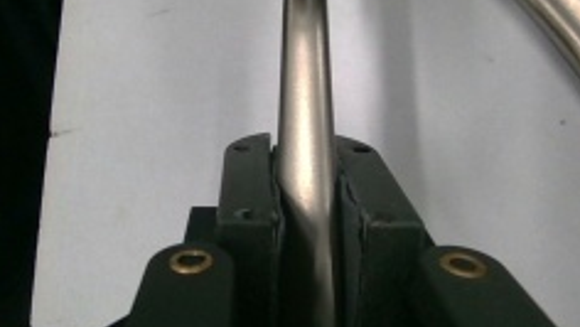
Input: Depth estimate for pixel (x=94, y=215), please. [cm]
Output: about 13.2 centimeters
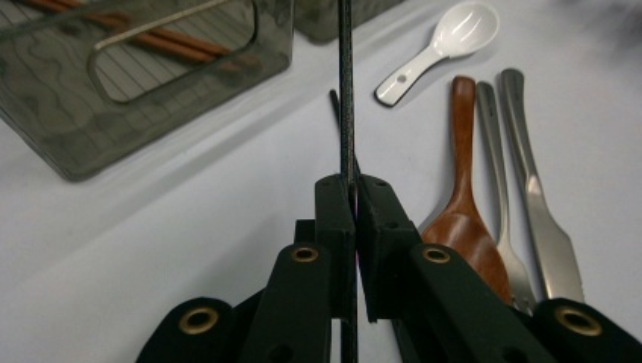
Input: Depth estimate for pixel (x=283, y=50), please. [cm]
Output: about 20.8 centimeters
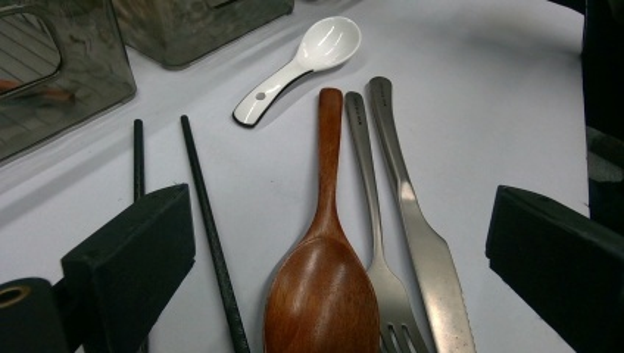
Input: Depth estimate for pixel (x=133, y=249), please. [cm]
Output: about 6.4 centimeters
